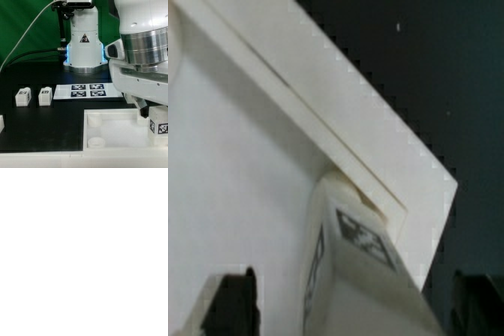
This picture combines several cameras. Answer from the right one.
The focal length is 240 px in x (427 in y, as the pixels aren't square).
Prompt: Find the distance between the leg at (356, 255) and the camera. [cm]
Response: 7.3 centimetres

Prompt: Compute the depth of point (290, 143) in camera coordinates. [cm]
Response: 13.8 centimetres

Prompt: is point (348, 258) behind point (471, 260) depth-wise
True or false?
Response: False

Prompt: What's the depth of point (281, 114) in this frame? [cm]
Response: 13.6 centimetres

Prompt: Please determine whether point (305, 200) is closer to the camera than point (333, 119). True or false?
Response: False

